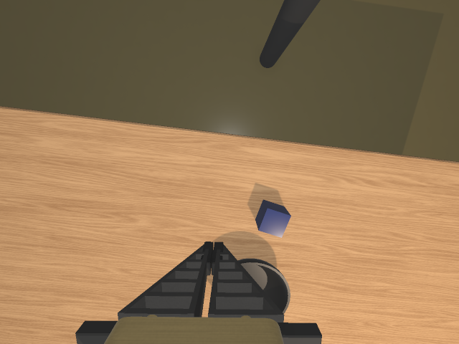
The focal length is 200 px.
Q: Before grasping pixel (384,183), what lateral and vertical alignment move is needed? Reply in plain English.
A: For a straight-on approach to pixel (384,183), shift the end effector 213 mm right and 19 mm up.
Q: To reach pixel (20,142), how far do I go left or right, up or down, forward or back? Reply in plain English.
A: Your fingertips get to pixel (20,142) if you move the hand 246 mm left, 72 mm up and 116 mm forward.
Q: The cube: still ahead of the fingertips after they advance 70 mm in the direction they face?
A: Yes
